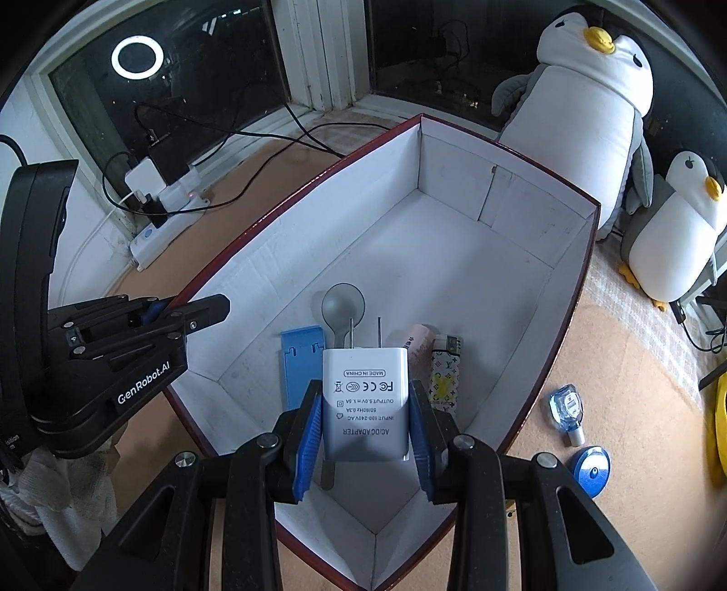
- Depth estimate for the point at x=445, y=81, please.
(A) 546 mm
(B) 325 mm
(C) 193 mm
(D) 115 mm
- B
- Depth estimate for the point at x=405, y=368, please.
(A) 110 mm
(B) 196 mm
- A
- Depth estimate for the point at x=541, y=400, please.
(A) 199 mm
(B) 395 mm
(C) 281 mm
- A
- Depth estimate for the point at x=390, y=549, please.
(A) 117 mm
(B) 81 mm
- A
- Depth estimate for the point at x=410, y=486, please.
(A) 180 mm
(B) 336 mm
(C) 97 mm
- A
